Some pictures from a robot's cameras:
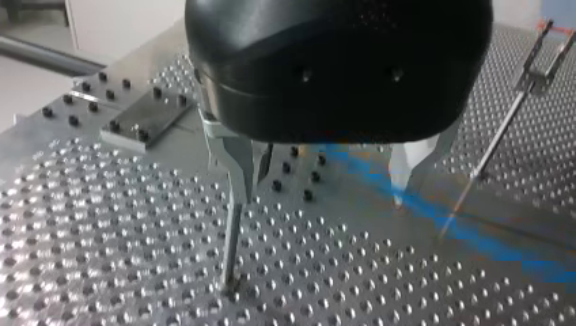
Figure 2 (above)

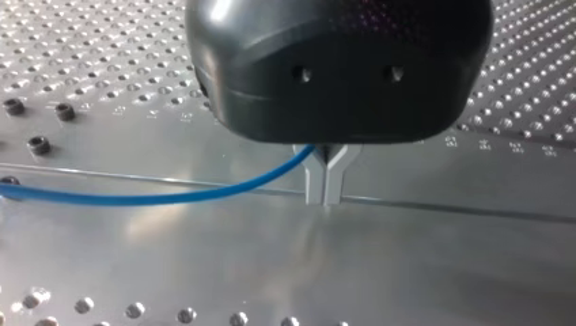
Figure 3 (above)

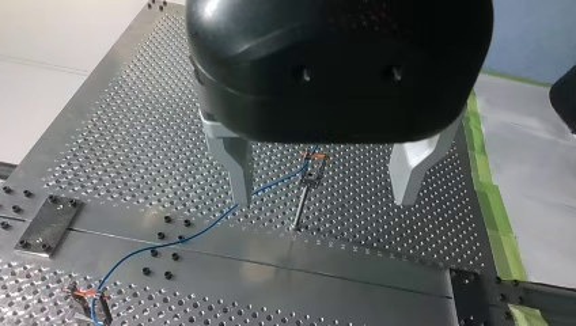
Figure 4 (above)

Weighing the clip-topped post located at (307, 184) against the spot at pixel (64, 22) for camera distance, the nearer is the clip-topped post located at (307, 184).
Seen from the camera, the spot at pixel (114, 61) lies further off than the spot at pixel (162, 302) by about 33.2cm.
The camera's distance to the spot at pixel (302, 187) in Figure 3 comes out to 21.4cm.
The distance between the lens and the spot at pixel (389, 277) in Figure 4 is 62.9cm.
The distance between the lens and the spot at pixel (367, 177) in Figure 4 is 76.7cm.
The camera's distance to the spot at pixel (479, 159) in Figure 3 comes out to 24.0cm.
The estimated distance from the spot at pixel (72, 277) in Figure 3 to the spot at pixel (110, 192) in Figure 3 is 4.8cm.
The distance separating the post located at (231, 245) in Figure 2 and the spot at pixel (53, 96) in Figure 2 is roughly 163.2cm.
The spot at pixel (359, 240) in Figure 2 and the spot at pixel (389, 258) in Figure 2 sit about 2.8cm from each other.
